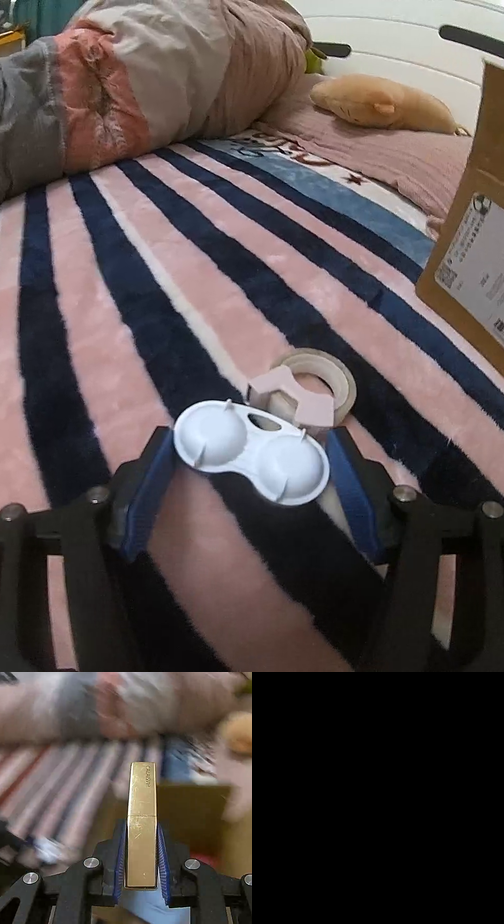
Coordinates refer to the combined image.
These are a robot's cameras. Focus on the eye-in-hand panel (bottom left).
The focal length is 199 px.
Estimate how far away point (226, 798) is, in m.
0.228
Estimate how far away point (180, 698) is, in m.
0.556
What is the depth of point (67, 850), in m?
0.352
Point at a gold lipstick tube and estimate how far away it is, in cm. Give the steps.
Pixel: (142, 823)
Edges: (127, 825), (156, 826)
Span in the image = sqrt((156 - 127)^2 + (826 - 825)^2) = 29 px
True span ≈ 1.8 cm
Distance from the camera = focal length * true span / span in the image = 199 * 1.8 / 29 = 12.4 cm
